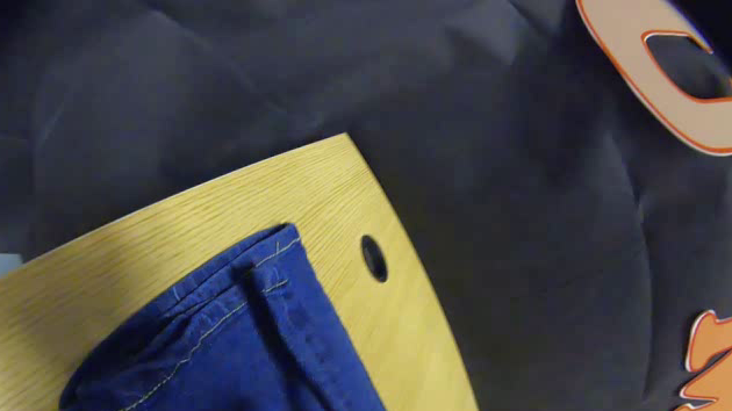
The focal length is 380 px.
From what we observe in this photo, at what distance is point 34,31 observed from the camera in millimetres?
249

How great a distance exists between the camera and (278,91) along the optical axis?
1.434 feet

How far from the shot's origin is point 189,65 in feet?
1.30

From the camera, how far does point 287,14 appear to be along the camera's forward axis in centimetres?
37.2

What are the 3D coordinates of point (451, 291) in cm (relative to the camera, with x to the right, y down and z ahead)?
(13.2, 13.5, 53.3)

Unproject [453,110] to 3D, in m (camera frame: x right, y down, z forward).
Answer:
(0.108, -0.125, 0.416)

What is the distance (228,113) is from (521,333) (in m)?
0.54

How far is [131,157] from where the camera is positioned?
43.4 centimetres

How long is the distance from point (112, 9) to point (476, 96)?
416 millimetres

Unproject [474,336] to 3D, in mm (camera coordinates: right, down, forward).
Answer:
(184, 215, 542)

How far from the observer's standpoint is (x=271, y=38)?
39.3cm

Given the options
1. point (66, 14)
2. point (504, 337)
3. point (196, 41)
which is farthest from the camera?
point (504, 337)

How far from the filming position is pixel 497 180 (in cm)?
43.9

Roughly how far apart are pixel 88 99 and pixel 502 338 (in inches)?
27.28

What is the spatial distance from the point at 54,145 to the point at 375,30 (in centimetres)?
44.5

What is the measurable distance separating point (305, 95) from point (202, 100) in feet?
0.42

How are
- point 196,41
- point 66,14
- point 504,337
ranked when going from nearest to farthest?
point 66,14, point 196,41, point 504,337

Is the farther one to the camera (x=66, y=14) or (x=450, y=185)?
(x=450, y=185)

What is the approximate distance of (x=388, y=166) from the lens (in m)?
0.48

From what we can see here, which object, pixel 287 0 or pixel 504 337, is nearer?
pixel 287 0

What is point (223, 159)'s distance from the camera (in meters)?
0.49

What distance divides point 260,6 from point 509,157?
0.33 m

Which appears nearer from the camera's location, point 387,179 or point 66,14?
point 66,14
